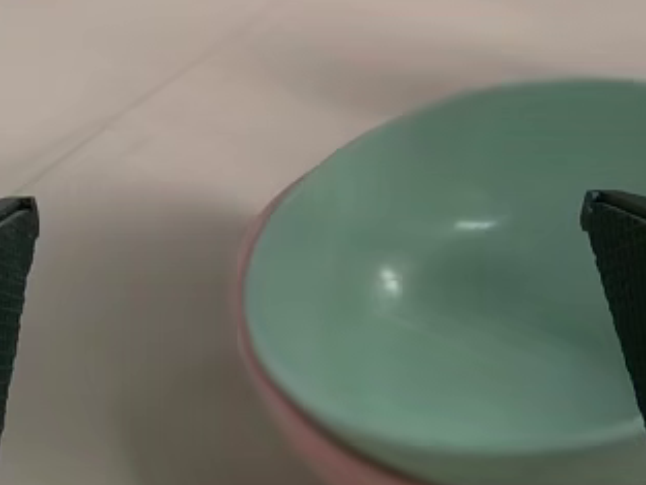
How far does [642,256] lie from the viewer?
0.094m

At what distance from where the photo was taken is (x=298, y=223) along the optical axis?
0.790ft

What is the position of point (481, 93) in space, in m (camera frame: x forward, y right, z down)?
(0.257, 0.049, -0.046)

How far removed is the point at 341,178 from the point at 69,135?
204 mm

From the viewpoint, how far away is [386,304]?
259 mm

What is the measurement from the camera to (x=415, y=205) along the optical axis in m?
0.266

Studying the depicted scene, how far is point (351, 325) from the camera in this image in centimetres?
24.9

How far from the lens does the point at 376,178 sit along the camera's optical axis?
259 millimetres

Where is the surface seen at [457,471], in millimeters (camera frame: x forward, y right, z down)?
(165, 25, 43)

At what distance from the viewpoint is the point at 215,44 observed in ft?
1.549

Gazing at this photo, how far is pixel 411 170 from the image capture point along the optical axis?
0.862 ft

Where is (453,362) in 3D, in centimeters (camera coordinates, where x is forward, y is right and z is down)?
(25.2, 3.8, 3.5)

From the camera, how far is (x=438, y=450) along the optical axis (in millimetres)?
162
